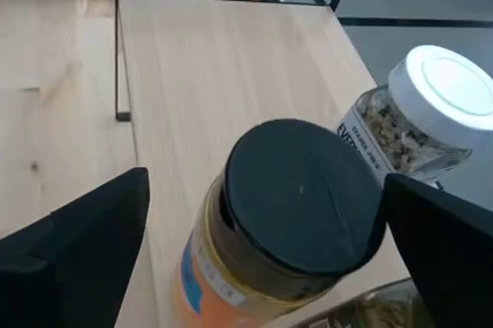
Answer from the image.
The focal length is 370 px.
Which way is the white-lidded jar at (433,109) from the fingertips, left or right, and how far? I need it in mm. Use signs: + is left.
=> -63
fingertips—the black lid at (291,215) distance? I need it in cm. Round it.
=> 2
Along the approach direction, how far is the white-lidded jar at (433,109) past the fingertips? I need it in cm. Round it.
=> 3
